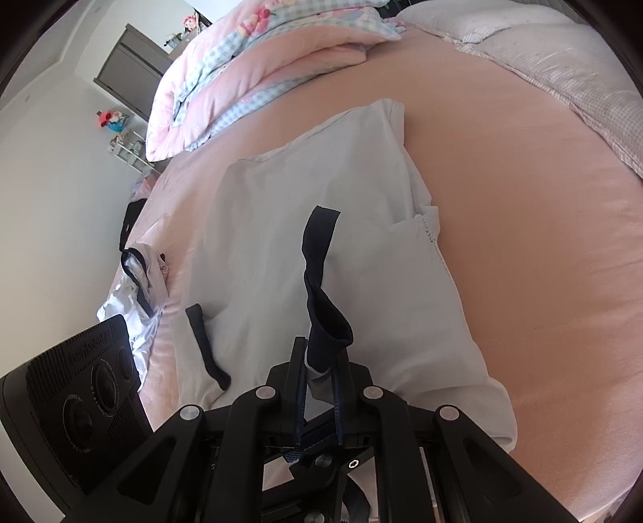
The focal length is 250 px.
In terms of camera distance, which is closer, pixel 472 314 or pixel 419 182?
pixel 472 314

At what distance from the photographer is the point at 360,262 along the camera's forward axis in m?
0.143

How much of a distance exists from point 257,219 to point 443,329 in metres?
0.249

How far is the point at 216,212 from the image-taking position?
325 mm

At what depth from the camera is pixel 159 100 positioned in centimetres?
53.8

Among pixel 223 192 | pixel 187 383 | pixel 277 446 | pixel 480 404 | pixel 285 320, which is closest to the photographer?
pixel 277 446

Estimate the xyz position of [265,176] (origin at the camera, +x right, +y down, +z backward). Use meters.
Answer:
(-0.083, -0.154, -0.341)

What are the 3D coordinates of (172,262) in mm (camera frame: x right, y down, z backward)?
(-314, -37, -455)

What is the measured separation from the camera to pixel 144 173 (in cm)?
201.0

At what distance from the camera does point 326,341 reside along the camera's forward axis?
0.089 meters

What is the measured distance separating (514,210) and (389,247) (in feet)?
0.379

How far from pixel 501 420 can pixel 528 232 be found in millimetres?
131

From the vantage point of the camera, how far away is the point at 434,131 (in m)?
0.221

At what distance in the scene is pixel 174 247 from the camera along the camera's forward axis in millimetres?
487

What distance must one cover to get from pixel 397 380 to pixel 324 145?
0.284 metres

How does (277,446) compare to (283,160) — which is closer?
(277,446)

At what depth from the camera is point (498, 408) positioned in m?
0.087
